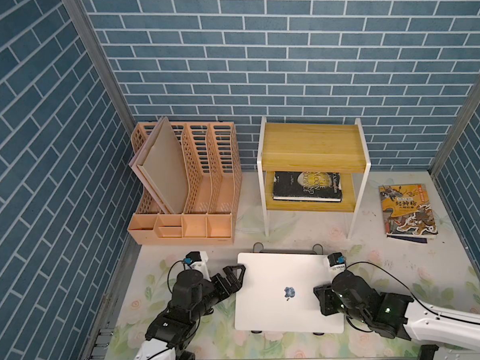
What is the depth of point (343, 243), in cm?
102.1
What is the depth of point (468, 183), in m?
1.050
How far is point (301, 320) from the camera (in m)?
0.822
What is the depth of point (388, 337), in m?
0.594
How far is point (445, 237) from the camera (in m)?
1.049
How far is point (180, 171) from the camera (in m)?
1.031
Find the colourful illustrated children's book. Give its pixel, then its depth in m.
(407, 211), 1.086 m
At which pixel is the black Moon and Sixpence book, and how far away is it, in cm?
(307, 187), 94.1 cm
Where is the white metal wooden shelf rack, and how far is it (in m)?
(283, 147), 0.836 m
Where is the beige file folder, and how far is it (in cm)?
(164, 168), 101.2 cm
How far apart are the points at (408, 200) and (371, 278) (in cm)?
35.9
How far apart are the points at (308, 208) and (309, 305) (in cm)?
28.3
